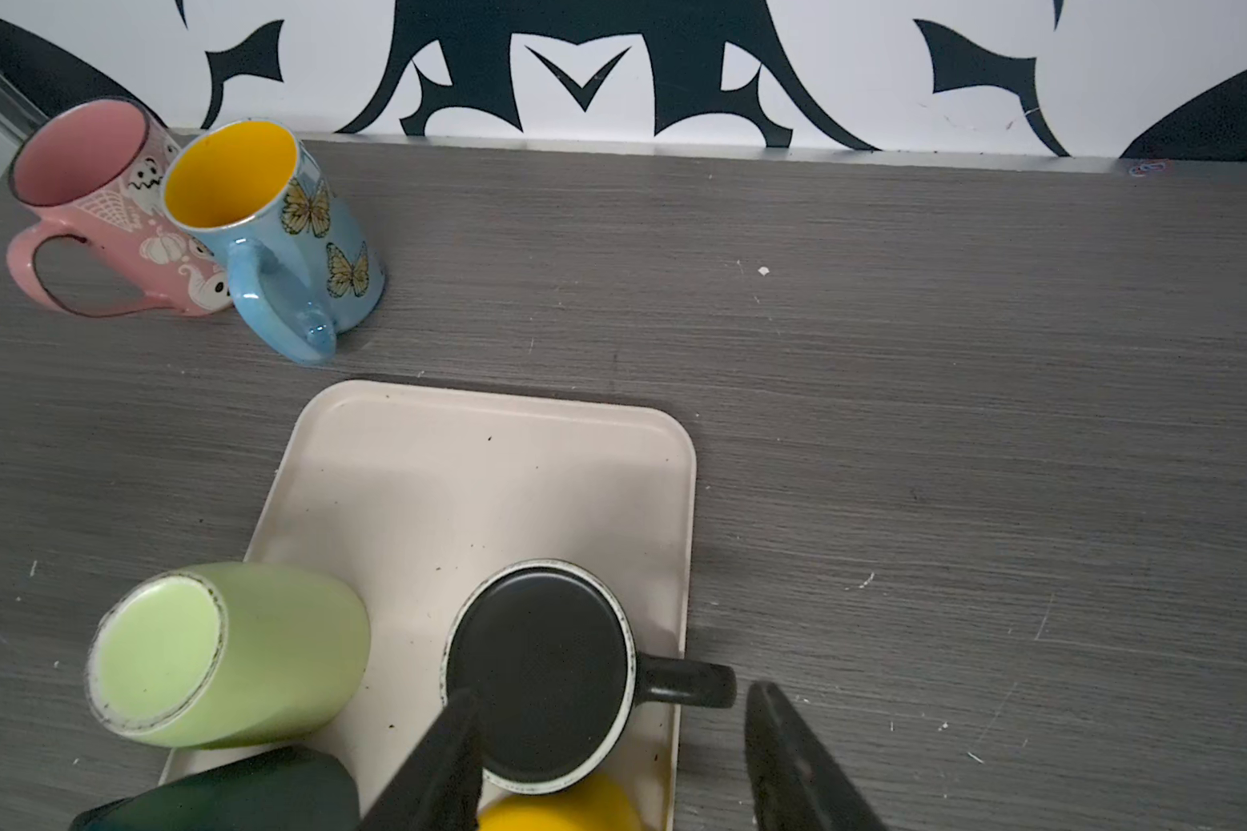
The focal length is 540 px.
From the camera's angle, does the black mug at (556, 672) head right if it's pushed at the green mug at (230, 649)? no
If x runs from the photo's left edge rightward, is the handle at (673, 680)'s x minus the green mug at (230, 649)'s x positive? yes
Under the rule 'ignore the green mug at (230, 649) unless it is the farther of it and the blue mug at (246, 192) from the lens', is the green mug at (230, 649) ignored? yes
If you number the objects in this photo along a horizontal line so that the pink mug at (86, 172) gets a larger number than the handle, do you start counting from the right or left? right
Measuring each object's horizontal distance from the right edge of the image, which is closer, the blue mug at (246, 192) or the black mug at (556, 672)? the black mug
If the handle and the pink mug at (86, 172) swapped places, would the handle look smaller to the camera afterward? yes
